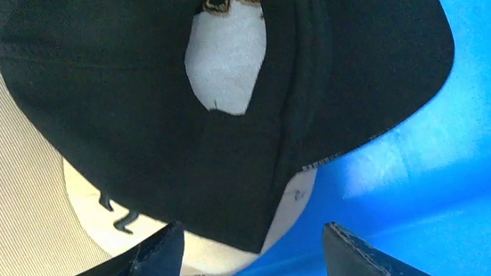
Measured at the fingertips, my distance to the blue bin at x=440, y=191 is 15.6 cm.
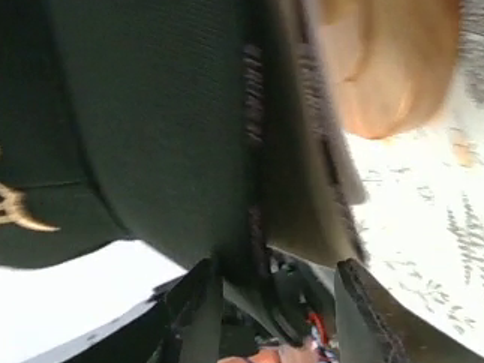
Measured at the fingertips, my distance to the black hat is 8.8 cm.
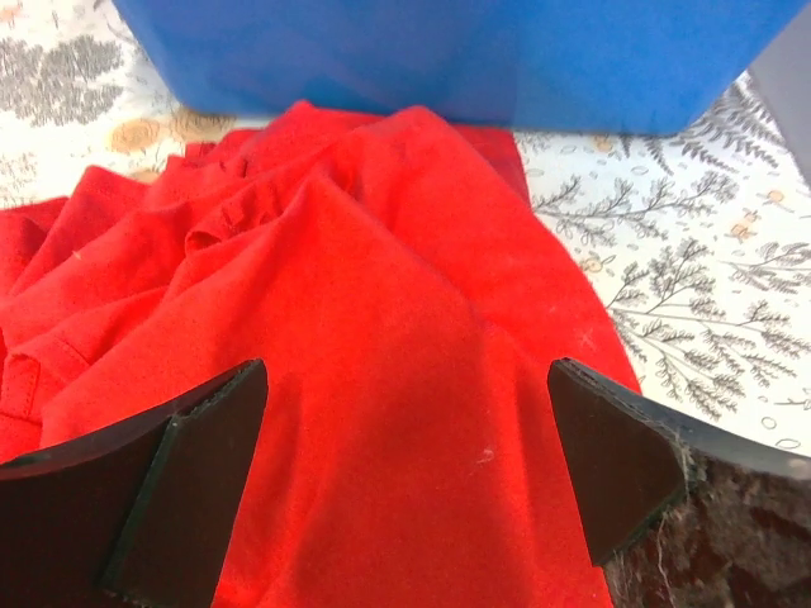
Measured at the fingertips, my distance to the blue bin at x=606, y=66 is 21.2 cm.
